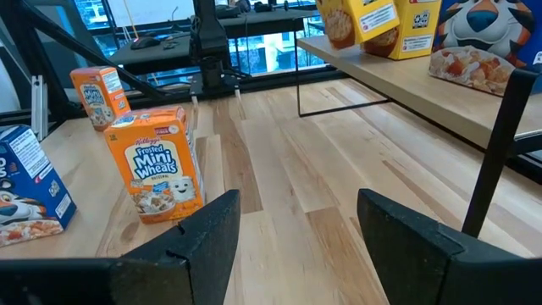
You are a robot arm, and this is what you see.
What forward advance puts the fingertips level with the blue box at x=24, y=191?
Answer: 154 millimeters or so.
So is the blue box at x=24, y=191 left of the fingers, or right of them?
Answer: The blue box at x=24, y=191? left.
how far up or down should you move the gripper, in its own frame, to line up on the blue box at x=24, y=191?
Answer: It's 81 millimeters down.
